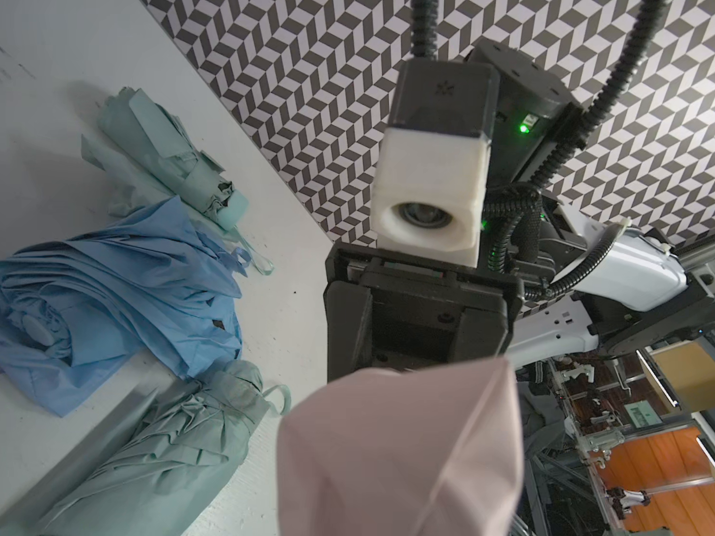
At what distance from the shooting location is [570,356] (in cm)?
46.7

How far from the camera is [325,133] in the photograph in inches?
25.91

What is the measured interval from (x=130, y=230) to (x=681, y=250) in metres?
0.948

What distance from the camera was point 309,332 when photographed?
1.605ft

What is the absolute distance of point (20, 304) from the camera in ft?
0.725

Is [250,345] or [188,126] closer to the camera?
[250,345]

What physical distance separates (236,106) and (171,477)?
61.1 centimetres

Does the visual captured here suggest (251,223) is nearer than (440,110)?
No

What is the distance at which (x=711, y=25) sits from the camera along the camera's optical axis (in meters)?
0.482

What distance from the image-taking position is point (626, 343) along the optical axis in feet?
1.281

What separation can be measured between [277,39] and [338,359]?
0.621 meters

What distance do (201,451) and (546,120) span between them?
1.007ft

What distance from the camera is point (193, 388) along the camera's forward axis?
29.6cm

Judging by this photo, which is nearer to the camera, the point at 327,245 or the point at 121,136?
the point at 121,136

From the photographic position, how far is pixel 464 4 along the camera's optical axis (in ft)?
1.728

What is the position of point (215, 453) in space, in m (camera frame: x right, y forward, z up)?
(-0.111, 0.250, -0.138)

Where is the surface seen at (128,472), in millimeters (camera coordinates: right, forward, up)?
(-152, 214, -128)

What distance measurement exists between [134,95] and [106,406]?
11.19 inches

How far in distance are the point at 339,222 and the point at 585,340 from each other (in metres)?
0.508

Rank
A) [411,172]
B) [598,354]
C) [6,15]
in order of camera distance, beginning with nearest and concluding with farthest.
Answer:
[411,172], [6,15], [598,354]

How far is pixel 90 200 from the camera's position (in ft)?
1.060

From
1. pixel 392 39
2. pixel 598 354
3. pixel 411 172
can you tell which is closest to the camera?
pixel 411 172

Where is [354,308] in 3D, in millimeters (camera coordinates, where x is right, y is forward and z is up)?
(0, 149, -18)
